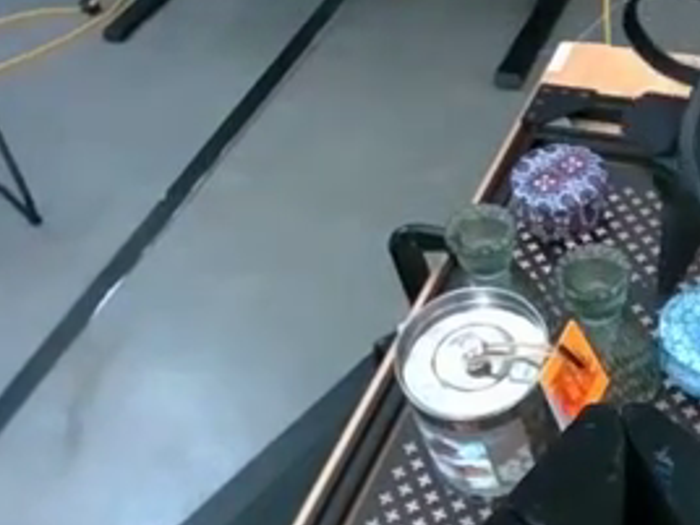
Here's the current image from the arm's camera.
Need to know the nearer one: the surface at (197,481) or the surface at (1,202). Answer: surface at (197,481)
Need to know the nearer one: the surface at (32,228) or the surface at (158,351). Answer: surface at (158,351)
What is the direct line distance between the surface at (228,1) and the surface at (32,228) (centimetres)? Digits only. Answer: 105
Can you tell how far the surface at (325,50) is from the camera (centimetres)? Digits only. Answer: 260
Can you tell how far the surface at (257,69) is from the camera (centimetres)? Digits only. Answer: 262
Depth to the surface at (228,1), please. (in centimetres) Digits only. Answer: 294
dist the surface at (197,481) to the surface at (257,69) (centimetres)? Digits only. Answer: 136
